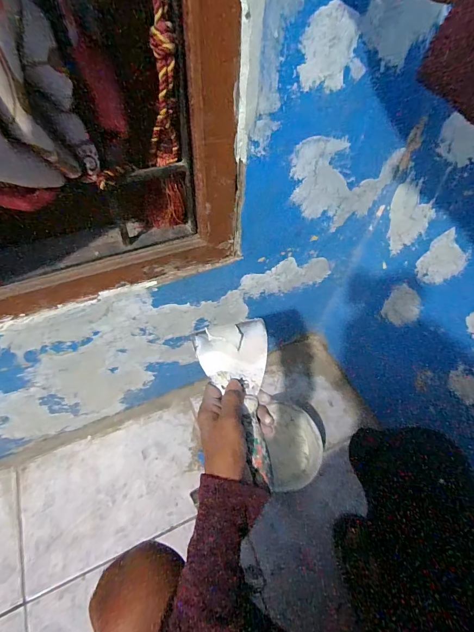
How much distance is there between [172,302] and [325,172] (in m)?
0.308

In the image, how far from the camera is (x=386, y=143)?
1.499 feet

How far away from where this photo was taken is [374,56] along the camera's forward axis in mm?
352

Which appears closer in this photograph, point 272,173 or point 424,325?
point 272,173

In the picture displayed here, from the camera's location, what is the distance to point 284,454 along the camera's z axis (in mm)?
755

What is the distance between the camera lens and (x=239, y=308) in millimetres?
633

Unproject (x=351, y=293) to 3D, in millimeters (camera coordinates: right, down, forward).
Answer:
(251, -49, 702)

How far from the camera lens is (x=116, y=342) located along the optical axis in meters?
0.560

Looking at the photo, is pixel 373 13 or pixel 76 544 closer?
pixel 373 13

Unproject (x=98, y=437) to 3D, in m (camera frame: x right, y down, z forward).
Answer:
(-0.334, 0.291, 0.774)

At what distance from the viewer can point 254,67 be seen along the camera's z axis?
0.319 metres

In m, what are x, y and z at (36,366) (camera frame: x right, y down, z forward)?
(-0.324, 0.082, 0.520)

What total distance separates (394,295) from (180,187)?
1.410 ft

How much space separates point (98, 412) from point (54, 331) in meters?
0.328

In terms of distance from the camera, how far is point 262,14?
287mm

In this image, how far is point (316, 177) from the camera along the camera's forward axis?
1.497 feet

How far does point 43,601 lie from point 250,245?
768 millimetres

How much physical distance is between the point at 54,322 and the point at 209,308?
25.1 cm

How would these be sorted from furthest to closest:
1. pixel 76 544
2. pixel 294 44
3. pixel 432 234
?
pixel 76 544 > pixel 432 234 > pixel 294 44

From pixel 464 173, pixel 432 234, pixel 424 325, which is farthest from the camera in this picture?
pixel 424 325

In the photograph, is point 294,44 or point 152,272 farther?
point 152,272

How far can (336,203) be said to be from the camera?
51.5 centimetres
